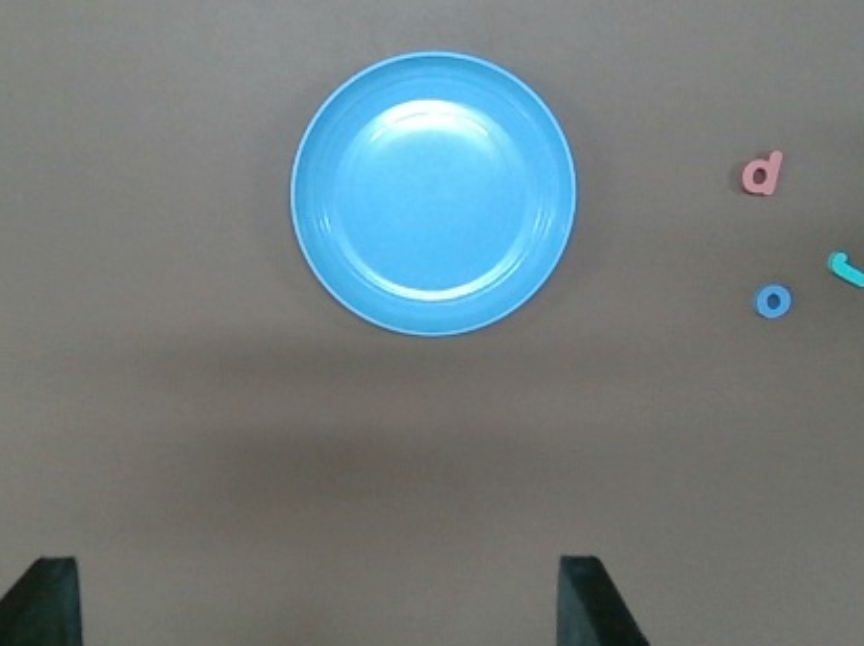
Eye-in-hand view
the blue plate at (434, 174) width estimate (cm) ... 19.6
